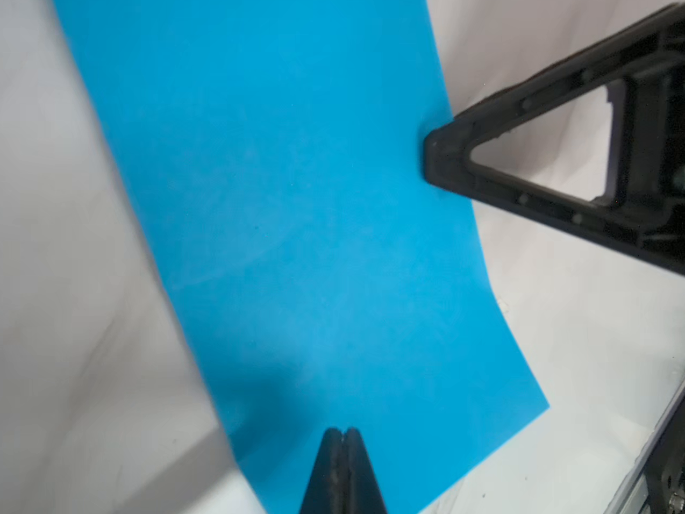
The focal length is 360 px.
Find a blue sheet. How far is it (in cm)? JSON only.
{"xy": [256, 51], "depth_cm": 9.0}
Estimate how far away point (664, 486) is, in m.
0.26
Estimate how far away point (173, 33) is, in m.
0.08
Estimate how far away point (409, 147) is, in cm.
11.8
